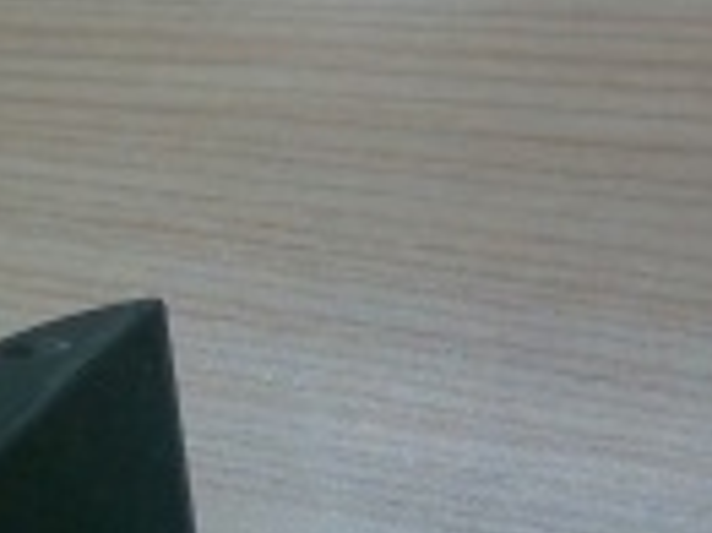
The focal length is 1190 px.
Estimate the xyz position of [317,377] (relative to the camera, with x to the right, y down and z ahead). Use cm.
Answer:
(-0.3, 1.2, 13.0)

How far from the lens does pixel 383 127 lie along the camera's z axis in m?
0.145

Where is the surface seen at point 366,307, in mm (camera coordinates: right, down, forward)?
(2, 4, 133)

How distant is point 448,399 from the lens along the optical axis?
124 mm

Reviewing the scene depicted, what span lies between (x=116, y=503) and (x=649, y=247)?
6.4 cm

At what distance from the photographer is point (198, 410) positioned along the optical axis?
134 mm

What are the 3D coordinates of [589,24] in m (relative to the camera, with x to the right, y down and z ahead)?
(0.028, -0.030, 0.142)

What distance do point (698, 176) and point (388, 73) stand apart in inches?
1.68

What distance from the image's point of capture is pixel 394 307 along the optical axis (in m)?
0.132

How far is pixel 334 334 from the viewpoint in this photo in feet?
0.434

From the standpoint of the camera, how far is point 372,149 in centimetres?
14.4

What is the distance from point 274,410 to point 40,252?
0.130 ft

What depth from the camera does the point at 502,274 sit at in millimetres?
129

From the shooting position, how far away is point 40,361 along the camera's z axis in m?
0.082

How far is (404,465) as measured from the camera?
0.121m

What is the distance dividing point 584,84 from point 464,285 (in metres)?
0.029
